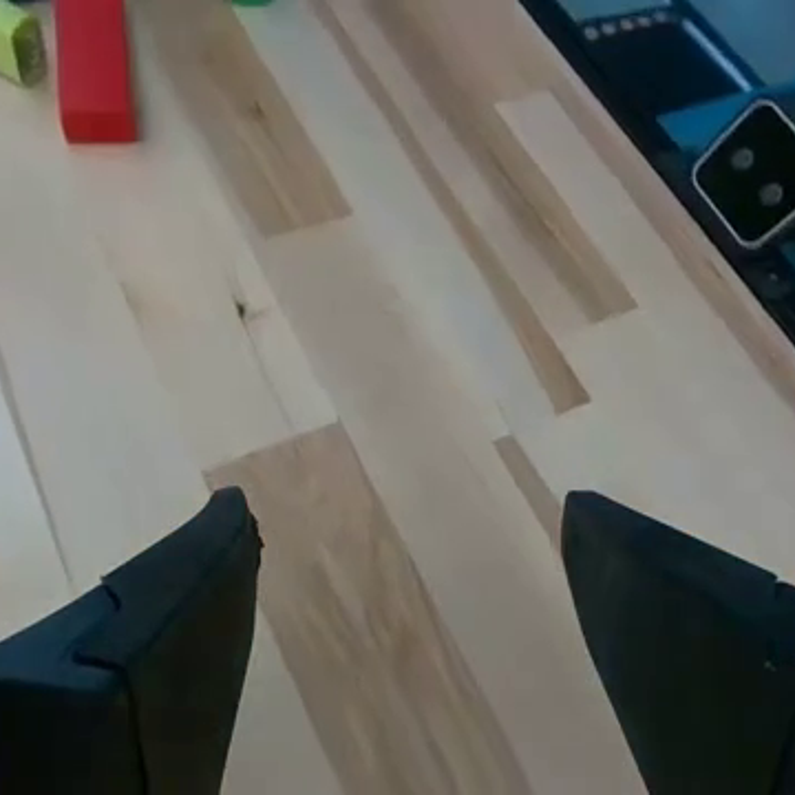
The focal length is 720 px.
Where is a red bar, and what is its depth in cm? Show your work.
Location: (80, 98)
Edge pixels: (58, 75), (128, 67)
Size in pixels = sqrt((128 - 58)**2 + (75 - 67)**2) = 70 px
Physical size ~ 2.4 cm
Distance from the camera = focal length * physical size / size in pixels = 720 * 2.4 / 70 = 24.7 cm
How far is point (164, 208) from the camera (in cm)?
24.9
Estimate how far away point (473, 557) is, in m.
0.215
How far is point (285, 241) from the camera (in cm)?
25.3
